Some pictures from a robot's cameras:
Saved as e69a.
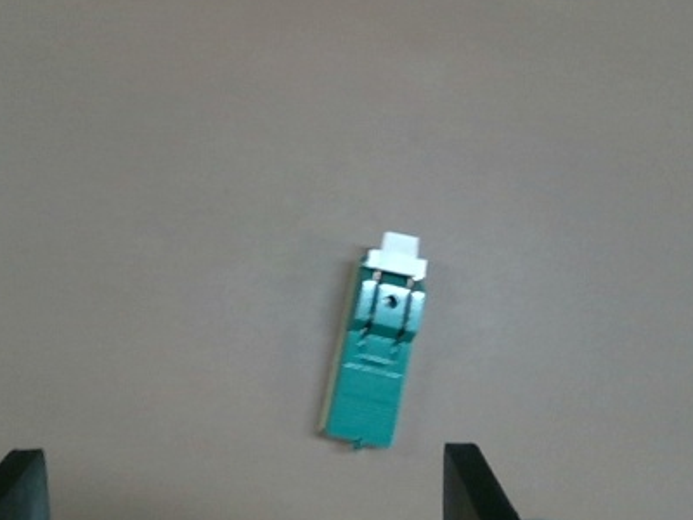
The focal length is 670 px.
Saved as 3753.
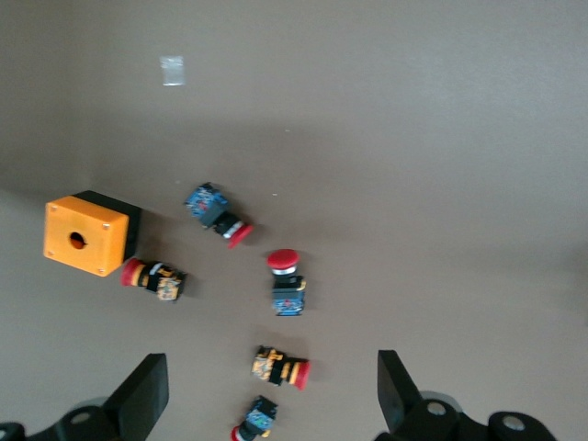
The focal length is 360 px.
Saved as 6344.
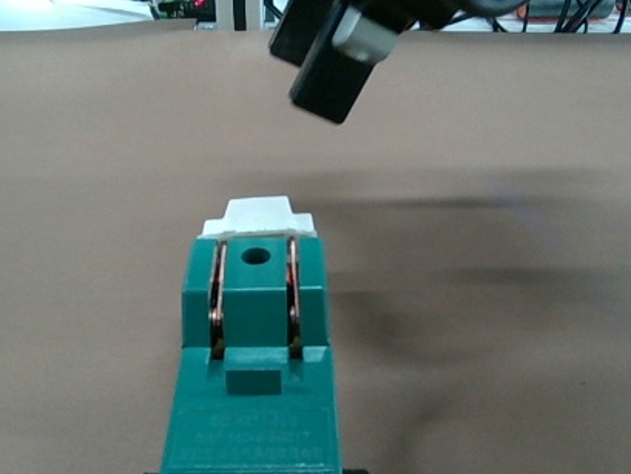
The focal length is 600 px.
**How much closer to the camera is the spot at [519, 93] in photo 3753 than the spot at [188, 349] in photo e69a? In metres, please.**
0.102 m

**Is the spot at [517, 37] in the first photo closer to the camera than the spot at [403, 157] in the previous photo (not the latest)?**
no

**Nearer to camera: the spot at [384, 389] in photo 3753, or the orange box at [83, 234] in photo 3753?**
the spot at [384, 389] in photo 3753

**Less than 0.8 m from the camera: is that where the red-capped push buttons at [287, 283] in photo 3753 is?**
yes

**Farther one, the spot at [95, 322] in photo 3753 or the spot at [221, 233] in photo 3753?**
the spot at [95, 322] in photo 3753

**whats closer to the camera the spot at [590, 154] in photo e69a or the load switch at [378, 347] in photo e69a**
the load switch at [378, 347] in photo e69a

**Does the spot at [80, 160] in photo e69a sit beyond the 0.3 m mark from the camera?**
yes

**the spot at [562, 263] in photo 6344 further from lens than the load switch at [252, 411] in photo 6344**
yes

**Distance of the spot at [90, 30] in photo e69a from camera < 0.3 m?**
no

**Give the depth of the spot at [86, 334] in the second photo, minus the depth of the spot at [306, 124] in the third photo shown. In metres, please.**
0.158 m

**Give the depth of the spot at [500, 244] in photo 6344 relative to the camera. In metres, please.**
about 0.272 m

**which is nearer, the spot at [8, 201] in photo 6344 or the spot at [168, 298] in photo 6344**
the spot at [168, 298] in photo 6344

